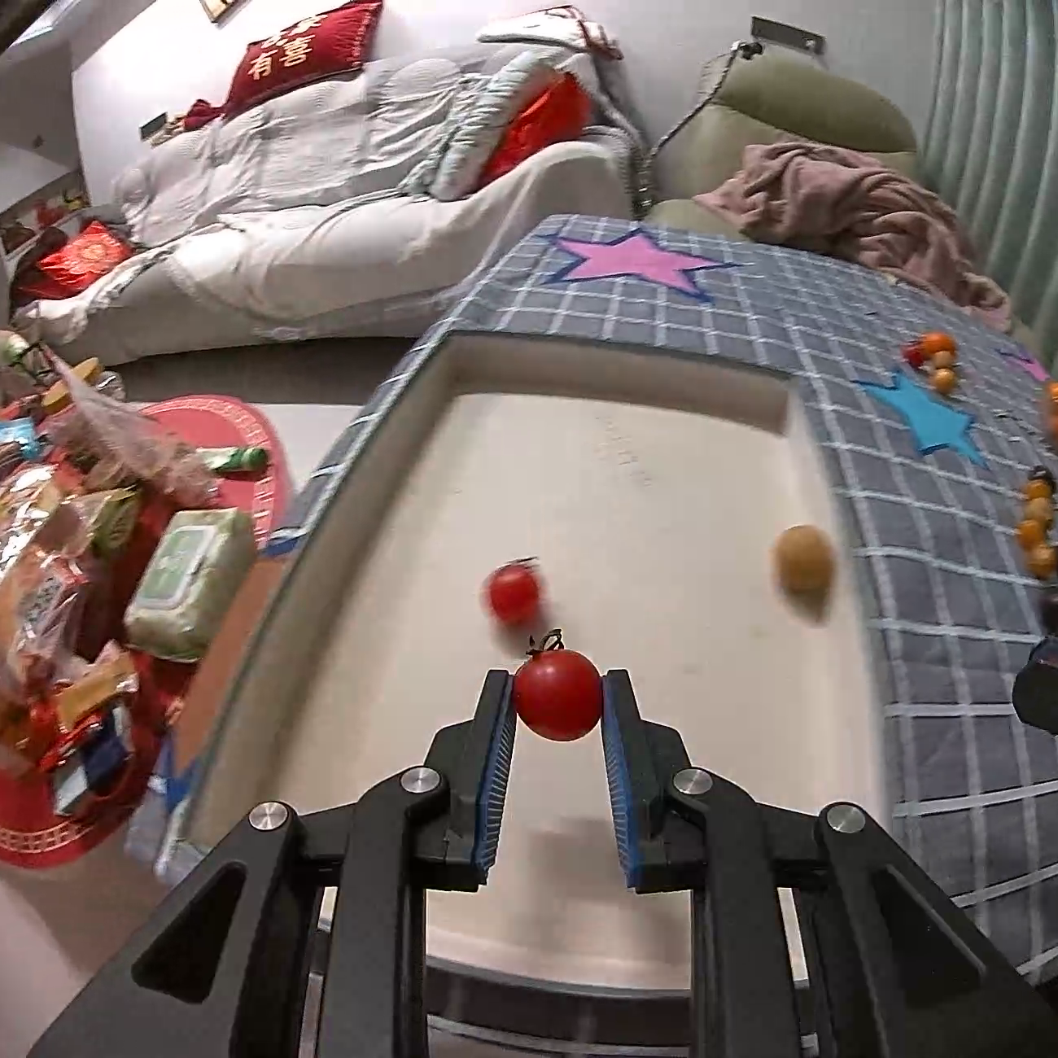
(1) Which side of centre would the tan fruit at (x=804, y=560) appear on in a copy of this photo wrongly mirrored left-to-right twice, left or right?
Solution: right
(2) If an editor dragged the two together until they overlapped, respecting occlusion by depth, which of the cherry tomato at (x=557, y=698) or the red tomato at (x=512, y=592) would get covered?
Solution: the red tomato
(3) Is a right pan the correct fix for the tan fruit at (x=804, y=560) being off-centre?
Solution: yes
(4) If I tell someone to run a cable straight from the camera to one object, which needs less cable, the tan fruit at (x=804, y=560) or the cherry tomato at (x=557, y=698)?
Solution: the cherry tomato
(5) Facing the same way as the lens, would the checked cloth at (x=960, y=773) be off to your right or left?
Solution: right
